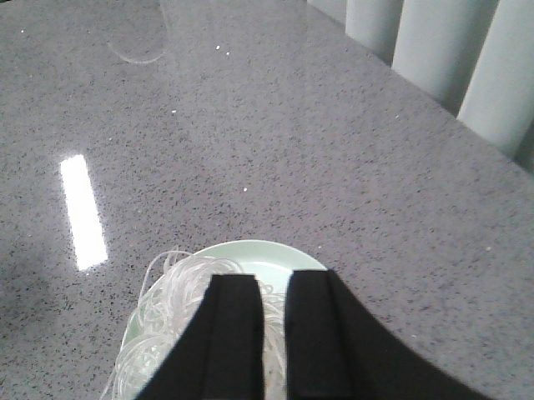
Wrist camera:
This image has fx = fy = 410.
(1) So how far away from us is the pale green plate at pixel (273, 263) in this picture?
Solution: Approximately 0.37 meters
